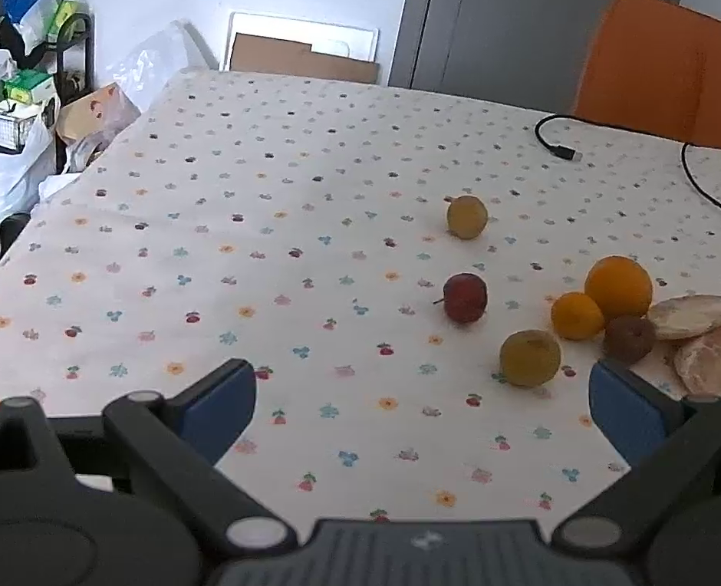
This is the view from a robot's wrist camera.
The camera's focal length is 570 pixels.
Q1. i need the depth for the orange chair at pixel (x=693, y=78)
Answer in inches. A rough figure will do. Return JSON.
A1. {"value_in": 28}

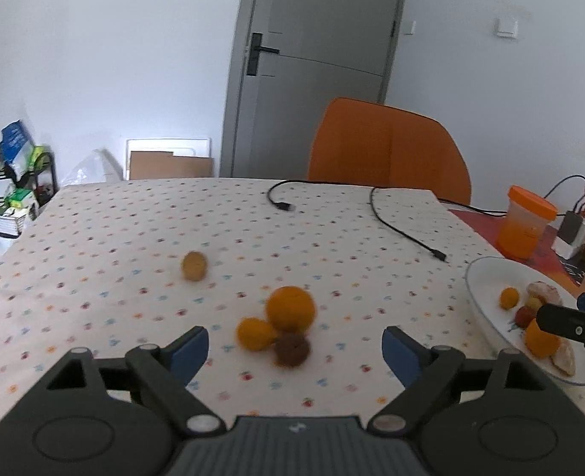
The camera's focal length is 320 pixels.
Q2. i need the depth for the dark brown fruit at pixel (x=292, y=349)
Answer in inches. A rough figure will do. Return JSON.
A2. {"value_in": 8}

